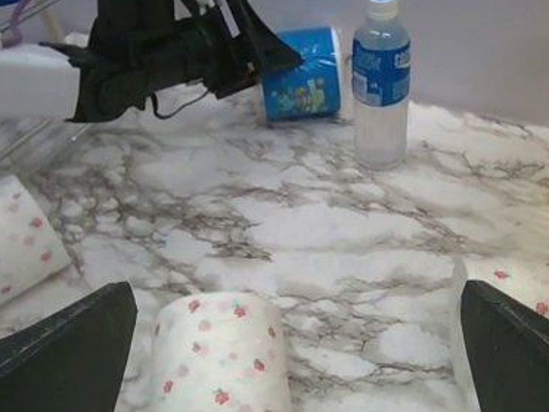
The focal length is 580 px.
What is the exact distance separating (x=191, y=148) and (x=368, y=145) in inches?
9.20

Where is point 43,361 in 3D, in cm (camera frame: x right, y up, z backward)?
(-4.0, -2.7, -10.4)

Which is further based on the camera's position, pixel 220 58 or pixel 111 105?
pixel 220 58

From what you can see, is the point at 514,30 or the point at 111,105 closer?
the point at 111,105

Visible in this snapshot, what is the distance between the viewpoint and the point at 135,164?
754mm

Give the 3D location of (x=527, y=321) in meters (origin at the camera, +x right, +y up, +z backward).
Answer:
(0.048, -0.022, -0.107)

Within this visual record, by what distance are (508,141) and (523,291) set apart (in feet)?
1.117

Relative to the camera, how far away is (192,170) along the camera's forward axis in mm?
734

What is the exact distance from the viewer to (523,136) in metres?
0.721

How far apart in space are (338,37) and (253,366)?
51.8cm

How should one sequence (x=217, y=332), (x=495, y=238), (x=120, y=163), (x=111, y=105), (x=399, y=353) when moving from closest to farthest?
(x=217, y=332)
(x=399, y=353)
(x=111, y=105)
(x=495, y=238)
(x=120, y=163)

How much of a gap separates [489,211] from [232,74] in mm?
327

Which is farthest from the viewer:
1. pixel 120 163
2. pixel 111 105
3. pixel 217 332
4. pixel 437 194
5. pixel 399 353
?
pixel 120 163

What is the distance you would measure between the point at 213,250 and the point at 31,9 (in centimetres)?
33.0

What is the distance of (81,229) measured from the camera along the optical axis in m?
0.680

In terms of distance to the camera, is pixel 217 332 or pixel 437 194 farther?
pixel 437 194

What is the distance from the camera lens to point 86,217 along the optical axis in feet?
2.276

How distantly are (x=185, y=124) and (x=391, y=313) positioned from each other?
404 mm

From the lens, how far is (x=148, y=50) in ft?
1.876

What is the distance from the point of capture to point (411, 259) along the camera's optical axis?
600mm

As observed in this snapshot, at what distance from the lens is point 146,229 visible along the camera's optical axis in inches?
26.36

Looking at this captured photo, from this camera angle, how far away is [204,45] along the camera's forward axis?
2.028ft

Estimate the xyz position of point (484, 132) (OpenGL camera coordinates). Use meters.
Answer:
(0.273, 0.096, -0.735)
